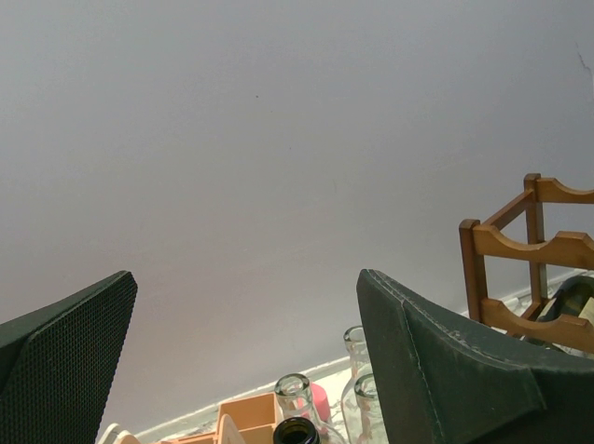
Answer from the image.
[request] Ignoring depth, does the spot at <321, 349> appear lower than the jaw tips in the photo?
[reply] Yes.
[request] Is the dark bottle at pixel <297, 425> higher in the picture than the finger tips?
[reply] No.
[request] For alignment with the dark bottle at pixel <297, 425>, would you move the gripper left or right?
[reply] Right.
